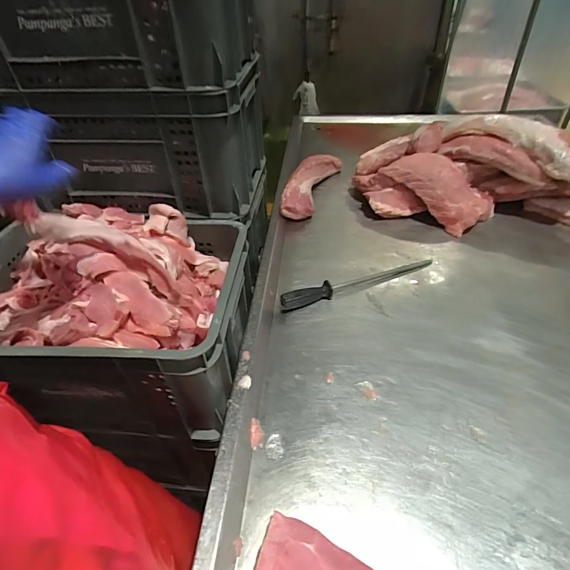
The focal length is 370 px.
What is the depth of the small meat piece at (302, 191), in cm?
120.7
